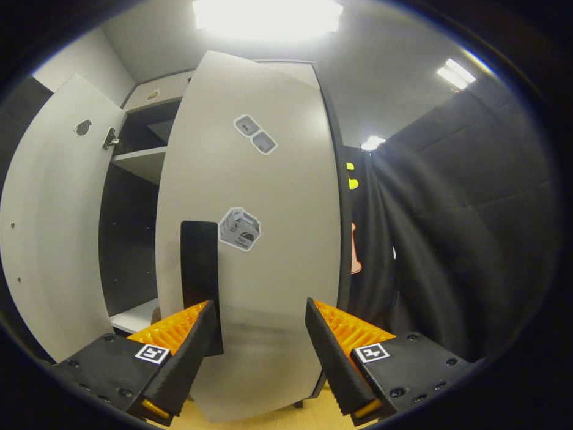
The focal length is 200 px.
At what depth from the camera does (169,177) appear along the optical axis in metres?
0.222

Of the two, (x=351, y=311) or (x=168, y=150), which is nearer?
(x=168, y=150)

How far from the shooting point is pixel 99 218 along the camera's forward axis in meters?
0.281

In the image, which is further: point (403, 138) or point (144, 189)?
point (403, 138)

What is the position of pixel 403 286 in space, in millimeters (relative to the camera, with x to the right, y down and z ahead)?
(701, 456, 927)

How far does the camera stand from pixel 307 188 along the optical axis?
0.947 feet

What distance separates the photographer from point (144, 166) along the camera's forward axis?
0.381 metres

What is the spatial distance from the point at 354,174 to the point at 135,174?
1218 mm

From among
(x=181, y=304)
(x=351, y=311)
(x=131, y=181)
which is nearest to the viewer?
(x=181, y=304)

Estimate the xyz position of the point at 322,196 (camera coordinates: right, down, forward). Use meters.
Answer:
(0.056, -0.032, 0.296)

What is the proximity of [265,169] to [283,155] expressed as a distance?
41 millimetres

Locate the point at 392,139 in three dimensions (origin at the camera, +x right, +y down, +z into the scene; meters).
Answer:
(0.727, -0.565, 1.081)

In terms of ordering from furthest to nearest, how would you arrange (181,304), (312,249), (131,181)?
1. (131,181)
2. (312,249)
3. (181,304)

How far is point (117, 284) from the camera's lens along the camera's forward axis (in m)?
0.318

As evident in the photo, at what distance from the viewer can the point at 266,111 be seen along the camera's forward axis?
0.957 feet

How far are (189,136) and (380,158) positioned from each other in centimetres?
129.2

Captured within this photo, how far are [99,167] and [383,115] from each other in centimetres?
169.2

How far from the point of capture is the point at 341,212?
307 mm

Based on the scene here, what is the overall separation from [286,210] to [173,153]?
0.185 metres

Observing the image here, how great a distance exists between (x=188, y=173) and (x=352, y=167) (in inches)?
48.23

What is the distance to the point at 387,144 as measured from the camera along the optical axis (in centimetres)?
113.3

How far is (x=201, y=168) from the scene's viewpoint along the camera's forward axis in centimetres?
23.9
